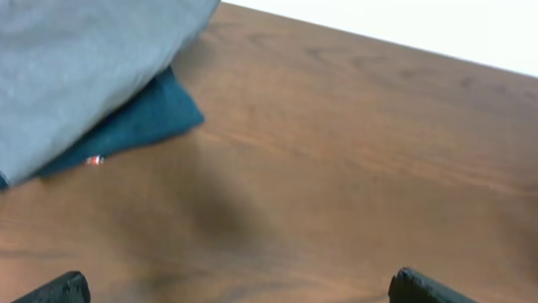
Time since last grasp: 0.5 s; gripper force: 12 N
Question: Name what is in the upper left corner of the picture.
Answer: It is folded fabric in grey-blue and dark teal.

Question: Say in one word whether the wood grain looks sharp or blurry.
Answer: Blurry

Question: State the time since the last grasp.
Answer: The time since the last grasp is 0.5 s.

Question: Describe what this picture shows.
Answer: A brown wood-grain surface with folded grey-blue and dark teal fabric at the upper left, and dark gripper tips at the bottom edge.

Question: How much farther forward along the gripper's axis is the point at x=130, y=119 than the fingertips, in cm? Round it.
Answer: 29 centimetres

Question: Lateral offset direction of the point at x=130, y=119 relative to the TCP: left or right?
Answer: Left

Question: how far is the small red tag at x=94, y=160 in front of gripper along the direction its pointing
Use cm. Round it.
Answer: 28 centimetres

